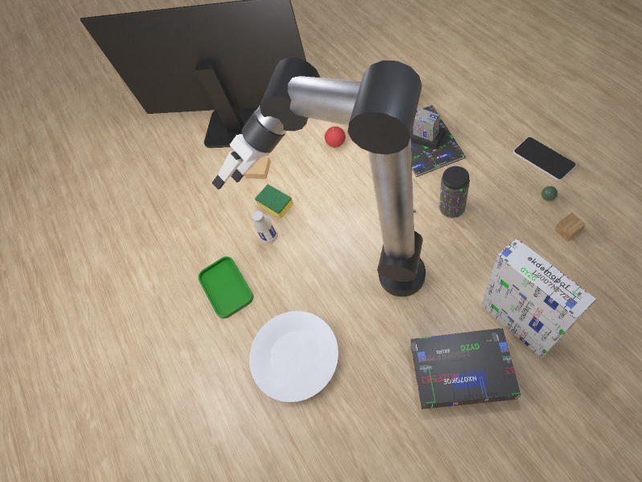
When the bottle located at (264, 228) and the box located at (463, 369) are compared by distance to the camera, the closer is the box.
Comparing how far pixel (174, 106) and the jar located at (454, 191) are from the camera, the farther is pixel (174, 106).
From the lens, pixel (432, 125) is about 1.31 m away.
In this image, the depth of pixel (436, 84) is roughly 1.52 m.
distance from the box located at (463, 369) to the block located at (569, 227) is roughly 0.46 m
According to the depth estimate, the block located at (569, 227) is 1.16 m from the camera.
